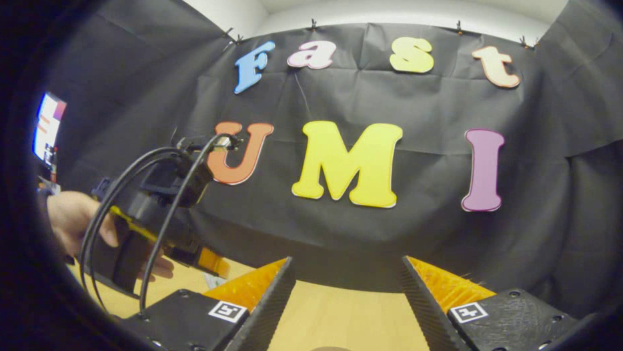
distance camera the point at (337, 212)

67.9cm

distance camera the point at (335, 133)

74.7cm

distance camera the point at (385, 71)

74.9cm

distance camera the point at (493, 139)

49.6cm

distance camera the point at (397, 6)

99.0cm

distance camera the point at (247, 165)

82.1cm

